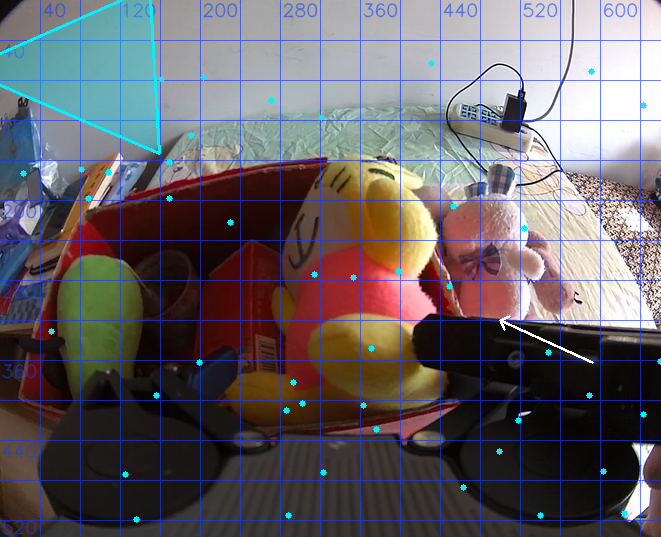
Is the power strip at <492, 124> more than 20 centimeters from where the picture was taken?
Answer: Yes
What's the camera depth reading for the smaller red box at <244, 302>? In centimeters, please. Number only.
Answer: 21.3
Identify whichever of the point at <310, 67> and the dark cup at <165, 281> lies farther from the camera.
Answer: point at <310, 67>
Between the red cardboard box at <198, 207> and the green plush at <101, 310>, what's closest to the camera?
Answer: green plush
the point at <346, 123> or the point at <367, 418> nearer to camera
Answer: point at <367, 418>
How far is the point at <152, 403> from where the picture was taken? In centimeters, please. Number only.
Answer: 7.6
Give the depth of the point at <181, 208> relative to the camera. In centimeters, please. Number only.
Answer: 23.4
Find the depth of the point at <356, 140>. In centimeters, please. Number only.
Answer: 49.2
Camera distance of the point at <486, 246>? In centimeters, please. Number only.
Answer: 23.3
